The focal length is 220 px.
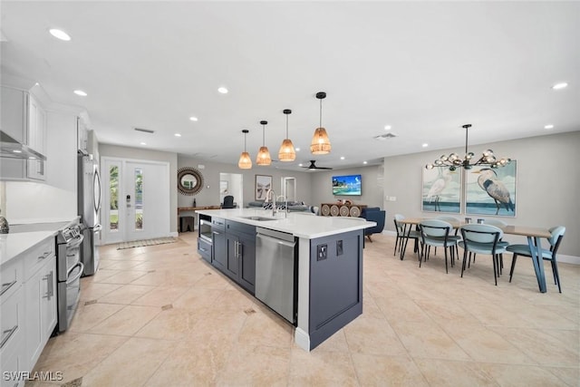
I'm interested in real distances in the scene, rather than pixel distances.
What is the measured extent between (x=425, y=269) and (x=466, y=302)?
1.11m

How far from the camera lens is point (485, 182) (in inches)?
194

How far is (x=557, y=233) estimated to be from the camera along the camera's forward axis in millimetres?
2881

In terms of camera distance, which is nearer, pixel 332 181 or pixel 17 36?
pixel 17 36

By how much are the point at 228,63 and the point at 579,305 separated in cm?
461

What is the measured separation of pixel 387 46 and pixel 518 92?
2020 mm

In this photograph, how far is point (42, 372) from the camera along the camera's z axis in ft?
4.96

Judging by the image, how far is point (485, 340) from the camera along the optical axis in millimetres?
1882

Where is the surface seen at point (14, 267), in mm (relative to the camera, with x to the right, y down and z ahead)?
(-1587, 427, 1243)

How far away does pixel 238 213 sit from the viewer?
3602 millimetres

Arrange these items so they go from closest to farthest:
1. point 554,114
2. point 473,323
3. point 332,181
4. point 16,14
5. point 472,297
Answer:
point 16,14, point 473,323, point 472,297, point 554,114, point 332,181

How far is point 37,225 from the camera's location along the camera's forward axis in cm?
236

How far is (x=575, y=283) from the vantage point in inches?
122

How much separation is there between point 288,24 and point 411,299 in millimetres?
3069

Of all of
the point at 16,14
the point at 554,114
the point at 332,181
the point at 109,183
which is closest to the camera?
the point at 16,14

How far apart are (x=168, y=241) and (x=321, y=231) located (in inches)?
202

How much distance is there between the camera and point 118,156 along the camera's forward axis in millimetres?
5387

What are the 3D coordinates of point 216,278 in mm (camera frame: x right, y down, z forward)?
(-1087, 1254, 3182)

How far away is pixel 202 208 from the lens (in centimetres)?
715

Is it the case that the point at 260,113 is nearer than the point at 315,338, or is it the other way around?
the point at 315,338

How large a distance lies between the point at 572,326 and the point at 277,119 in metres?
4.02

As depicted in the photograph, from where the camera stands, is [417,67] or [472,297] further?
[472,297]

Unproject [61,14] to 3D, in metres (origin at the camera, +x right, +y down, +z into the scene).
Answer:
(-1.51, -1.18, 1.43)
